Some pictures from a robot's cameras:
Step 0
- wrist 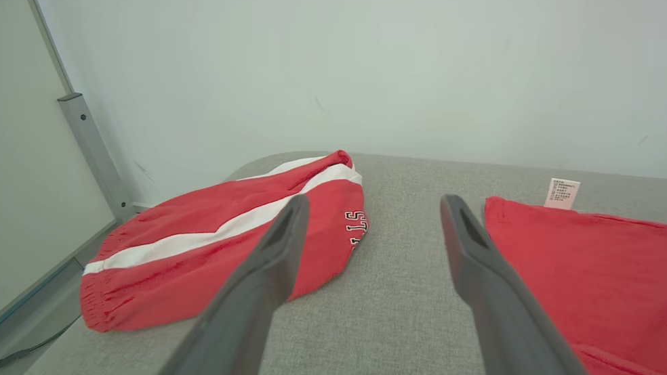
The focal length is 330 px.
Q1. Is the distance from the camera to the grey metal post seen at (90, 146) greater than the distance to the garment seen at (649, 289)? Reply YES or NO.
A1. YES.

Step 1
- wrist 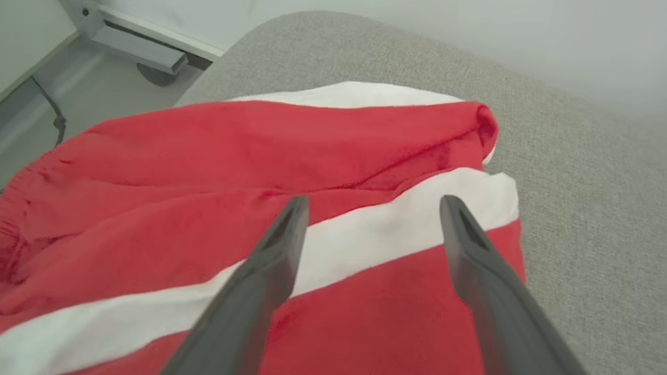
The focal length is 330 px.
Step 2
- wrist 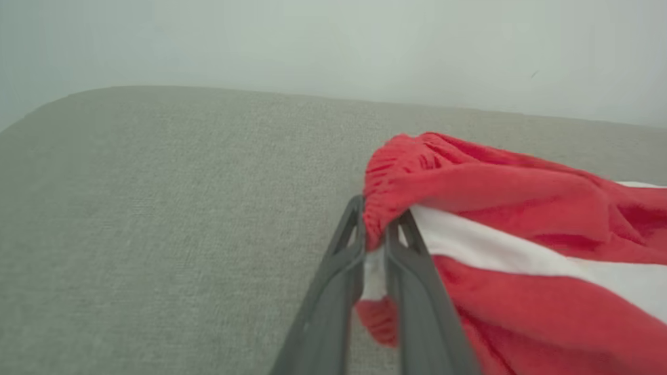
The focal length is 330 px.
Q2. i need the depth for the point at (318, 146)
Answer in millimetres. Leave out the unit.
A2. 281

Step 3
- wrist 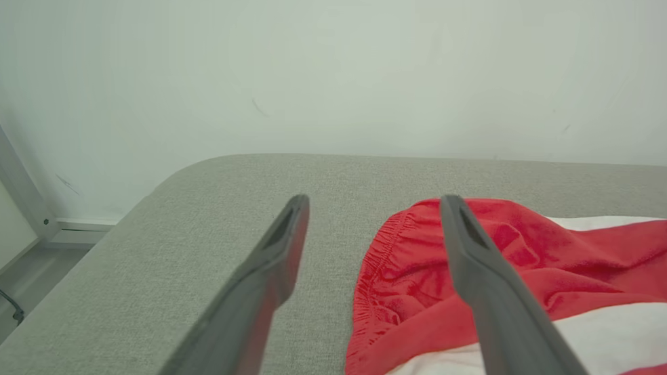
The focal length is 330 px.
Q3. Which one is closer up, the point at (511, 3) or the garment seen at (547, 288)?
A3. garment seen at (547, 288)

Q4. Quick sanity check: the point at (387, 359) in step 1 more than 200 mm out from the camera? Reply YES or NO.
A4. NO.

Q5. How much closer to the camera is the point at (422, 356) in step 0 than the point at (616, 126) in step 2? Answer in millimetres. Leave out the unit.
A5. 175

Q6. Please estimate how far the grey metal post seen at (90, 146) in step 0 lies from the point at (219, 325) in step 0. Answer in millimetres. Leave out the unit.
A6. 816

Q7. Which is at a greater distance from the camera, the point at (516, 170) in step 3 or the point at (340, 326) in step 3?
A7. point at (516, 170) in step 3

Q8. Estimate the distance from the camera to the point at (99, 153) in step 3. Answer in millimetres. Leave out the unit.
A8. 688

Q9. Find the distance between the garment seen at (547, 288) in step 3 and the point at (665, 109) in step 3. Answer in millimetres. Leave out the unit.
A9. 602

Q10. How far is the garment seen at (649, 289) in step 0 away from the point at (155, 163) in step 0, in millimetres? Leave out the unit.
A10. 850

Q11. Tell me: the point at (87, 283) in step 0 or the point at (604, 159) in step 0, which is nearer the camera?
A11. point at (87, 283) in step 0

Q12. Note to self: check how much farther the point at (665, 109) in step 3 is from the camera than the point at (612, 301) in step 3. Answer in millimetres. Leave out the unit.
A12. 337

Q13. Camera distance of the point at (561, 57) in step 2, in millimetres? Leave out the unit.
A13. 477

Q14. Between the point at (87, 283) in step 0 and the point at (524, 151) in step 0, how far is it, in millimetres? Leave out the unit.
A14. 597

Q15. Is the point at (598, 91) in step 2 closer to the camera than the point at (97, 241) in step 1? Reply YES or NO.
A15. NO.

